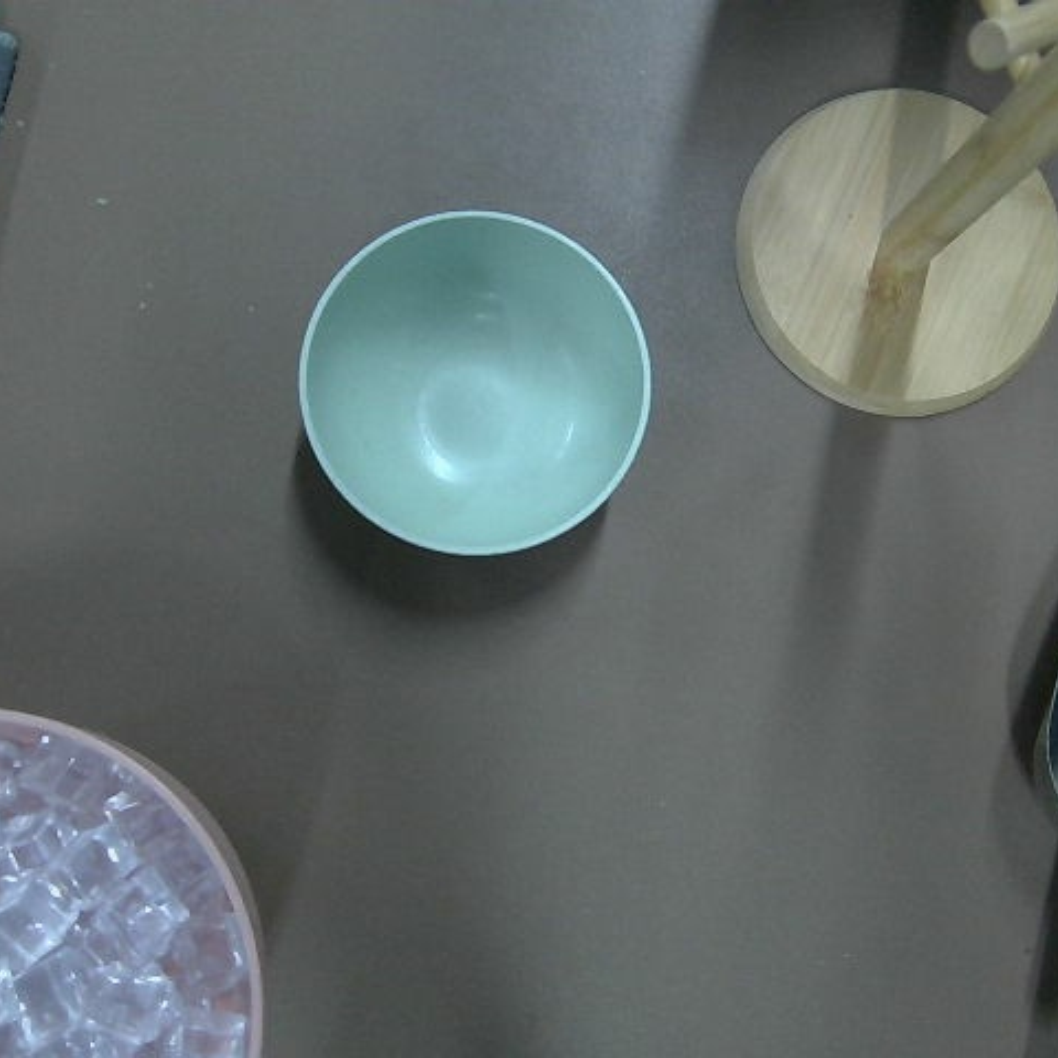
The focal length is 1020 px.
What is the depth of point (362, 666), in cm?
43.2
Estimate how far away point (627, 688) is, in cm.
43.9
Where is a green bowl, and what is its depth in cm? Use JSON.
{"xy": [477, 369], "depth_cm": 43.8}
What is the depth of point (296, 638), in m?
0.431
